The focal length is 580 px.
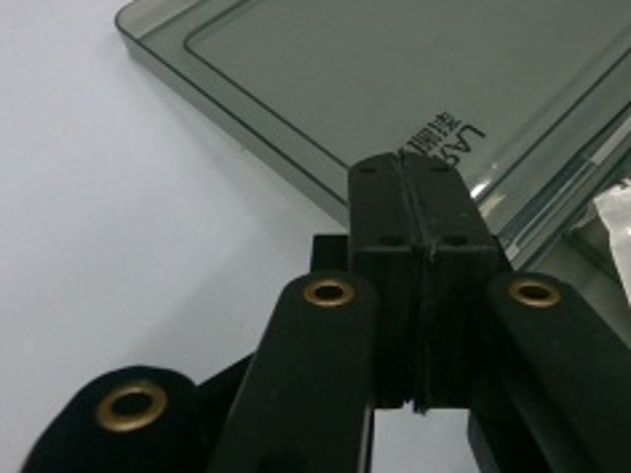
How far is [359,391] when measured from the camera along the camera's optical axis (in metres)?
0.061

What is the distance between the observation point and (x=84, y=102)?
0.181 metres

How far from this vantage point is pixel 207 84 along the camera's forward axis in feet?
0.593

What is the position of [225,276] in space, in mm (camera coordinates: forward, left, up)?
(158, 24, -11)

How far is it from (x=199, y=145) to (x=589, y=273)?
0.119 metres

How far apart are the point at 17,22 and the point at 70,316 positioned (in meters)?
0.105

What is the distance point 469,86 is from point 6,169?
142 mm

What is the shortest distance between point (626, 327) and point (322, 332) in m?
0.118

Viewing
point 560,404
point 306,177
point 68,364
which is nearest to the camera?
point 560,404

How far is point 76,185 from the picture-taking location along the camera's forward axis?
6.64 inches

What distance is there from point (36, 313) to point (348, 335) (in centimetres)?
11.2

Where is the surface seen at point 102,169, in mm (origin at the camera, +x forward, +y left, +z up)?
(171, 61, 19)

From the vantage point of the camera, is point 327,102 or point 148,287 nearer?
point 148,287

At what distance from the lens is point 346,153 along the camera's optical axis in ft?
0.572

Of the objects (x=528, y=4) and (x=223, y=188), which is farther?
(x=528, y=4)

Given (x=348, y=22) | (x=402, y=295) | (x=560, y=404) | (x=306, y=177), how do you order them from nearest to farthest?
(x=560, y=404) → (x=402, y=295) → (x=306, y=177) → (x=348, y=22)

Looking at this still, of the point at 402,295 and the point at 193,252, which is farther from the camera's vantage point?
the point at 193,252

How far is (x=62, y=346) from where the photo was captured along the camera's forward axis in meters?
0.149

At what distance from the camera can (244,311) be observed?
15.4 centimetres

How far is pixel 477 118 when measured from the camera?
0.182 m

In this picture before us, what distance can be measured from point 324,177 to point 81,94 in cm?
8.0

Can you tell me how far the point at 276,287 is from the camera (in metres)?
0.157

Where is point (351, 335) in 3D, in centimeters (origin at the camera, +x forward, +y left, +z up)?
(7.0, -0.4, -1.2)
